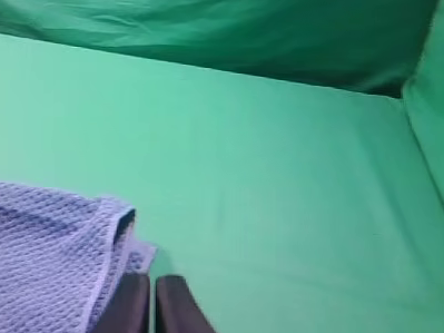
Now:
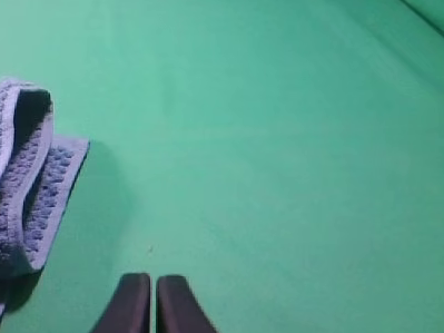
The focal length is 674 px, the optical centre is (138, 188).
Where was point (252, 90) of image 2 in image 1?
[280, 226]
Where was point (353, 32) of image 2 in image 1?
[368, 188]
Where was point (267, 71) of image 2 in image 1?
[295, 211]
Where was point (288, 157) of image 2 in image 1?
[293, 294]
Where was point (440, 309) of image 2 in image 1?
out of view
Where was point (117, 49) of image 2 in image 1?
[189, 163]
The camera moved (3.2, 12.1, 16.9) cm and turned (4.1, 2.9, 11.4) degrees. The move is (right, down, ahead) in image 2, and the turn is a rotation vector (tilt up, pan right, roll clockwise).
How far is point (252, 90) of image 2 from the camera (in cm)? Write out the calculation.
Match in image 1: (280, 226)
Lens distortion: small
Without the rotation = (280, 226) rotated by (-4.1, -2.9, -11.4) degrees = (255, 248)
Parallax in y = 248 − 90 = 158 px
Pixels from centre = 248 − 188 = 60 px
Depth = (focal length × move down − pixels from centre × move ahead) ÷ parallax = (674 × 12.1 − 60 × 16.9) ÷ 158 = (8155.4 − 1014) ÷ 158 = 7141.4 ÷ 158 = 45.2 cm
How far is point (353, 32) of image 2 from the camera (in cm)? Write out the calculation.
Match in image 1: (368, 188)
Lens distortion: small
Without the rotation = (368, 188) rotated by (-4.1, -2.9, -11.4) degrees = (331, 194)
Parallax in y = 194 − 32 = 162 px
Pixels from centre = 194 − 188 = 6 px
Depth = (focal length × move down − pixels from centre × move ahead) ÷ parallax = (674 × 12.1 − 6 × 16.9) ÷ 162 = (8155.4 − 101.4) ÷ 162 = 8054 ÷ 162 = 49.7 cm
